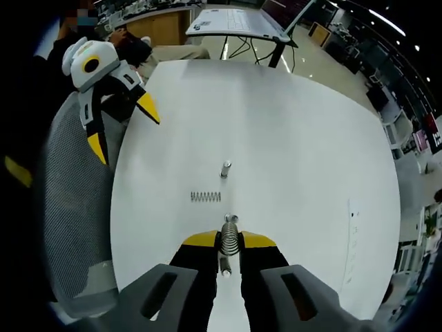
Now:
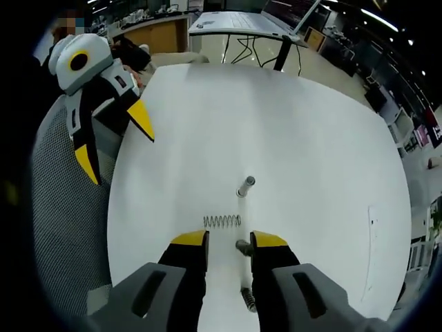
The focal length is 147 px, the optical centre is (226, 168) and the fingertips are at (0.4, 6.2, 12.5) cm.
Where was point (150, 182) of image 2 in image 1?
[151, 162]
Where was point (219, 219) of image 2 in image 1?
[204, 195]
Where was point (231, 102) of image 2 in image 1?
[223, 97]
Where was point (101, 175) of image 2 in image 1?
[109, 157]
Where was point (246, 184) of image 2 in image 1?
[225, 166]
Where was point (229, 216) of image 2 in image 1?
[212, 193]
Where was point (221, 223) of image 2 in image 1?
[205, 198]
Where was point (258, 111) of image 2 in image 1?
[247, 106]
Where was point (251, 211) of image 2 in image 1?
[232, 193]
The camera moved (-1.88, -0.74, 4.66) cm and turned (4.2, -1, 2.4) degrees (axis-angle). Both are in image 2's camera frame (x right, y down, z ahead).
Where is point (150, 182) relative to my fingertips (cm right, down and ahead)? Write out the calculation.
Same point in image 1: (151, 162)
Lens distortion: small
With the camera's turn undone = (151, 162) rotated by (-4.2, 1, -2.4) degrees = (154, 176)
Shift in y = 176 − 182 = -6 px, too small to triangulate
Depth by eye ≈ 21.6 cm
Right of the camera ≈ -12.4 cm
Down from the camera ≈ 2.2 cm
Offset = (right, down, depth) − fingertips = (-12.4, 2.2, 21.6) − (0.4, 6.2, 12.5) = (-12.8, -4.0, 9.1) cm
Is that point where the fingertips would close? no
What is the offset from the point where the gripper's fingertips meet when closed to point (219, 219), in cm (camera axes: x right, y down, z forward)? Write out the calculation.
Same point in image 1: (204, 195)
Lens distortion: too large to triangulate
Depth by eye ≈ 20.6 cm
Right of the camera ≈ -1.0 cm
Down from the camera ≈ 7.4 cm
Offset = (right, down, depth) − fingertips = (-1.0, 7.4, 20.6) − (0.4, 6.2, 12.5) = (-1.4, 1.2, 8.1) cm
Is that point where the fingertips would close? no
